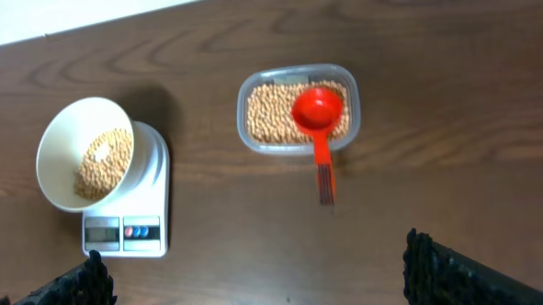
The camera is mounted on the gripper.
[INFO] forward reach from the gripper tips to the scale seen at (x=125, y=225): 12.5 inches
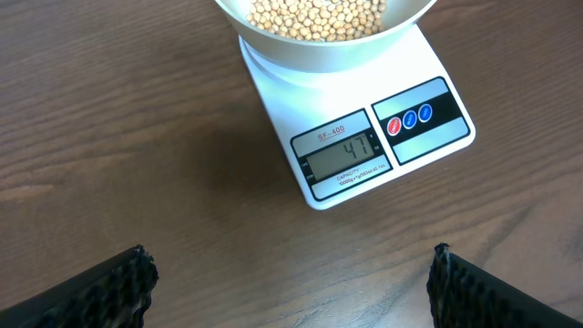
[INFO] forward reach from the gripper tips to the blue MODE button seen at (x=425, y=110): 6.5 inches
